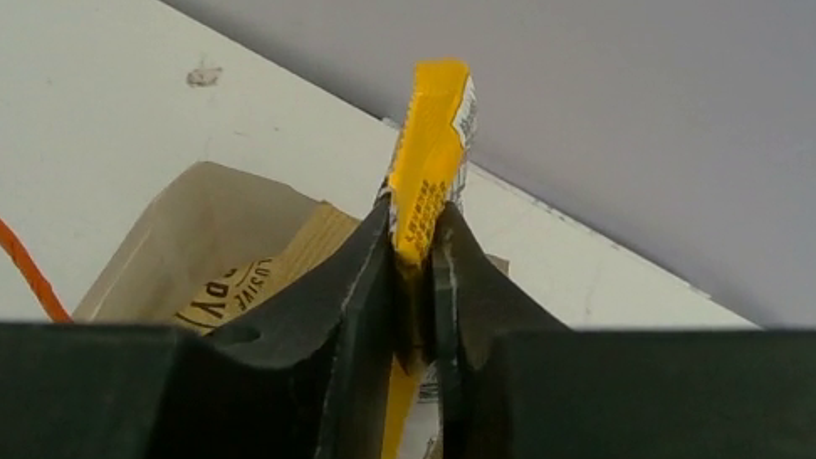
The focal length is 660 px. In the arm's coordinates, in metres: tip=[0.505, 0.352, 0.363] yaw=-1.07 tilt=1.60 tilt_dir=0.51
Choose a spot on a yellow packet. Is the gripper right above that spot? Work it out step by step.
Yellow packet: pixel (430, 143)
Going straight down, the gripper lands at: (415, 217)
Offset right in the picture ≈ -0.001 m
Offset up in the picture ≈ -0.002 m
Picture right, in the arm's axes = (cos(yaw), sin(yaw)) = (cos(-1.07), sin(-1.07)) = (0.480, -0.877)
Picture up, in the arm's axes = (-sin(yaw), cos(yaw)) = (0.877, 0.480)
Move = offset right × picture right + offset up × picture up = -0.001 × (0.480, -0.877) + (-0.002) × (0.877, 0.480) = (-0.002, 0.000) m
Target = tip + move = (0.505, 0.352) + (-0.002, 0.000) = (0.503, 0.352) m
Length of the move = √((-0.002)² + 0.000²) = 0.002 m
Lined up (within 0.02 m)? 0.002 < 0.02, so yes
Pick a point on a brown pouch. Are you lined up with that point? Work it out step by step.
Brown pouch: pixel (251, 269)
Going straight down, the gripper lands at: (415, 217)
Offset right in the picture ≈ -0.046 m
Offset up in the picture ≈ 0.026 m (as if seen from straight overhead; perspective puts the point's pixel below the landing spot)
Picture right, in the arm's axes = (cos(yaw), sin(yaw)) = (cos(-1.07), sin(-1.07)) = (0.480, -0.877)
Picture up, in the arm's axes = (-sin(yaw), cos(yaw)) = (0.877, 0.480)
Move = offset right × picture right + offset up × picture up = -0.046 × (0.480, -0.877) + 0.026 × (0.877, 0.480) = (0.001, 0.053) m
Target = tip + move = (0.505, 0.352) + (0.001, 0.053) = (0.506, 0.405) m
Length of the move = √(0.001² + 0.053²) = 0.053 m
Lined up (within 0.02 m)? 0.053 ≥ 0.02, so no
